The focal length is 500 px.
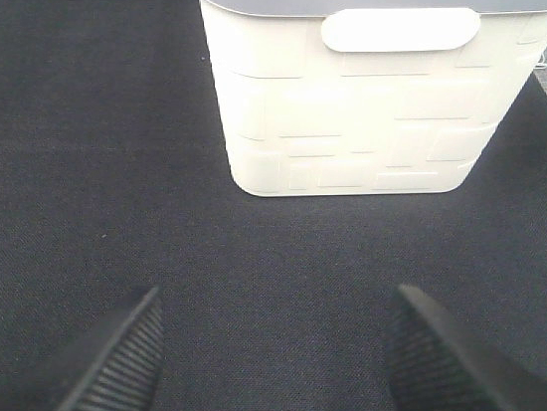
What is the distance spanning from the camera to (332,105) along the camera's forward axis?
342mm

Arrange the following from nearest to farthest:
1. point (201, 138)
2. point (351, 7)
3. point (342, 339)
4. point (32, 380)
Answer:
point (32, 380) → point (351, 7) → point (342, 339) → point (201, 138)

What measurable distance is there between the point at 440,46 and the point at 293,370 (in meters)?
0.233

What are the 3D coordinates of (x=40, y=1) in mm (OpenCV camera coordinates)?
(-292, -256, 625)

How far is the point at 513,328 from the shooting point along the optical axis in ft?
1.231

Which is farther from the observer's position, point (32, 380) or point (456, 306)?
point (456, 306)

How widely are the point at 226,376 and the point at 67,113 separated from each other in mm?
315

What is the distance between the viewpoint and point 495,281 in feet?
1.310

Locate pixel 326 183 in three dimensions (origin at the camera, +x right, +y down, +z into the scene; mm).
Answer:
(46, -19, 426)

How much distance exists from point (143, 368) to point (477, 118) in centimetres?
32.2

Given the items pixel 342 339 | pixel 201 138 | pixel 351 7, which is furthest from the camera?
pixel 201 138

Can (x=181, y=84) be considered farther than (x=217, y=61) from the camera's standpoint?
Yes

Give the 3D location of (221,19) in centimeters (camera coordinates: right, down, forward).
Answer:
(-3.0, -10.8, 28.6)

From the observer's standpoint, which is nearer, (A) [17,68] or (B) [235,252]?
(B) [235,252]

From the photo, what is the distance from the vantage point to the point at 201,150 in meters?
0.478

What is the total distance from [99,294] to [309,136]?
20.0 centimetres

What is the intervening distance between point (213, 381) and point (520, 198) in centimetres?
31.1

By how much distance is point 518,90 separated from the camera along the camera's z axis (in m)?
0.340

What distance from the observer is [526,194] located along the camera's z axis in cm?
45.4

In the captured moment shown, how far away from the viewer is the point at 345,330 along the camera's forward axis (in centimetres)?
37.2

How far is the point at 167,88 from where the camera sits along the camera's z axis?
0.532 metres

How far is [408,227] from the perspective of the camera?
0.430 meters

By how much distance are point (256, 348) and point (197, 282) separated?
71 millimetres
